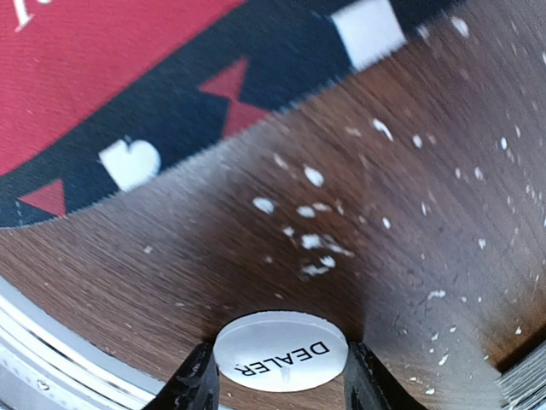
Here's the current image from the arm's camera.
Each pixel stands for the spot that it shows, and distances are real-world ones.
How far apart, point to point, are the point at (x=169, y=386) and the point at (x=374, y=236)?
The actual distance between the point at (x=169, y=386) and the point at (x=374, y=236) is close to 2.7 in.
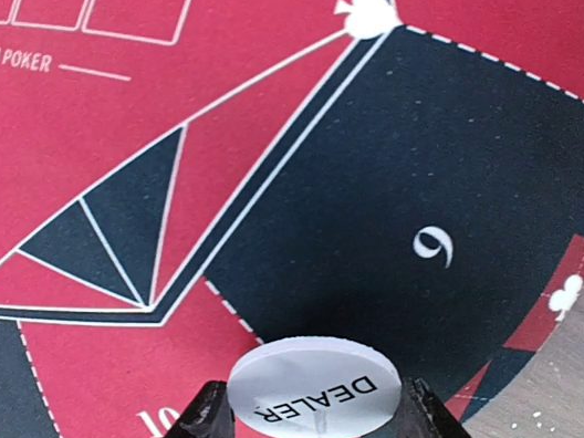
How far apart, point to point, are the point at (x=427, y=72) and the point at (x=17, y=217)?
The actual distance between the point at (x=427, y=72) and the point at (x=17, y=217) is close to 5.6 in.
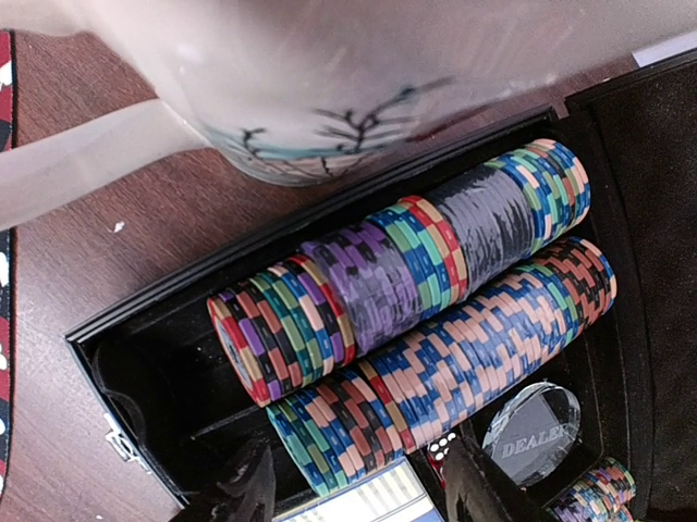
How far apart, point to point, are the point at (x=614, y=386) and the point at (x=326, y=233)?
The actual distance between the point at (x=614, y=386) and the point at (x=326, y=233) is close to 6.4 in.
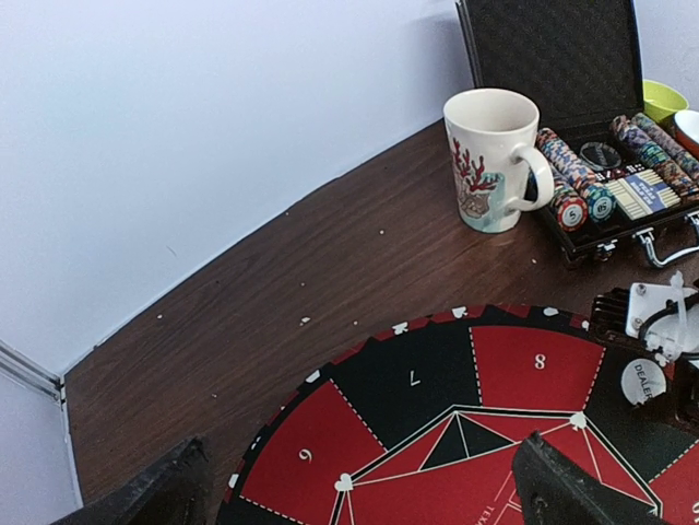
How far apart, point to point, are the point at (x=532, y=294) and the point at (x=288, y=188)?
The actual distance between the point at (x=532, y=294) and the point at (x=288, y=188) is close to 13.5 in.
